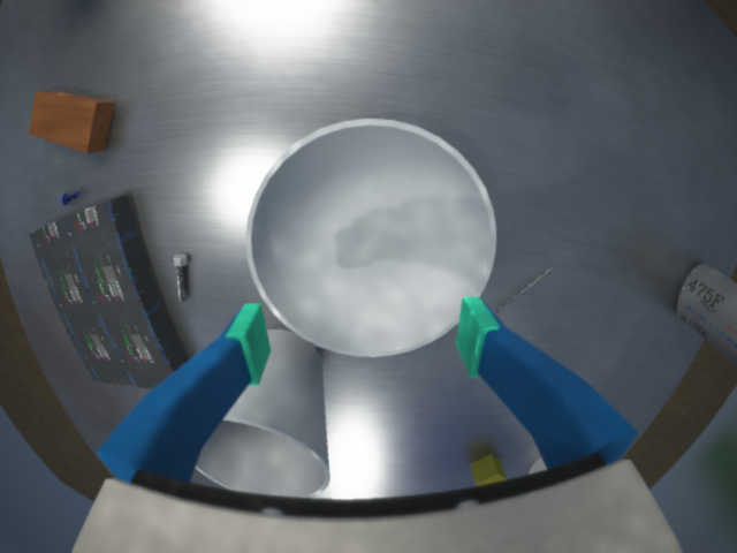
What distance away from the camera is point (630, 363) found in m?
0.241

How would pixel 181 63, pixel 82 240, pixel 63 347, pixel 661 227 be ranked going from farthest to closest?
pixel 63 347
pixel 661 227
pixel 82 240
pixel 181 63

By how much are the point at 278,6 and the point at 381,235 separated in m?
0.153

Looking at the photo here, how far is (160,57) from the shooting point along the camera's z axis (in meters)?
0.132

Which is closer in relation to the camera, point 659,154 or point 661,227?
point 659,154

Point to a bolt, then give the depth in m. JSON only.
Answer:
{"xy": [181, 282], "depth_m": 0.189}

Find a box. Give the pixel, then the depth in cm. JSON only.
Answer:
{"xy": [107, 295], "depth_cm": 17.9}

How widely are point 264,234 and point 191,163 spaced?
73mm

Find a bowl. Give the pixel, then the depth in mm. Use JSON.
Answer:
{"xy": [370, 237], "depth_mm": 182}

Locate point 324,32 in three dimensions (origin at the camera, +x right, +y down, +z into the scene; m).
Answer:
(-0.024, -0.134, 0.135)

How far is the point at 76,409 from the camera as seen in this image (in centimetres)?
27.8

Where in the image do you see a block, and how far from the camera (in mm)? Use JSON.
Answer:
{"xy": [71, 120], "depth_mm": 125}

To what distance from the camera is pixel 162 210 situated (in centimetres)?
17.5

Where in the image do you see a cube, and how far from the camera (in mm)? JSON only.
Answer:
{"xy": [487, 470], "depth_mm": 271}

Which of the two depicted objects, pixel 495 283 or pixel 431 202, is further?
pixel 495 283

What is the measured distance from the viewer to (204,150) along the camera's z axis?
0.527ft

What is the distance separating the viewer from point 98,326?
0.626 ft

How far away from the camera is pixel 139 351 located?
0.200 metres

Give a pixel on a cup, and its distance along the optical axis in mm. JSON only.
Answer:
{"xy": [281, 414], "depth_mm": 137}

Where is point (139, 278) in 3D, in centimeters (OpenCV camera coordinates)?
(-16.2, 0.1, 18.2)

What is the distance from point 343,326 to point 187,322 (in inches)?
4.99

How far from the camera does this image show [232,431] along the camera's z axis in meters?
0.184

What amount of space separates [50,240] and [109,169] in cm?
8.7
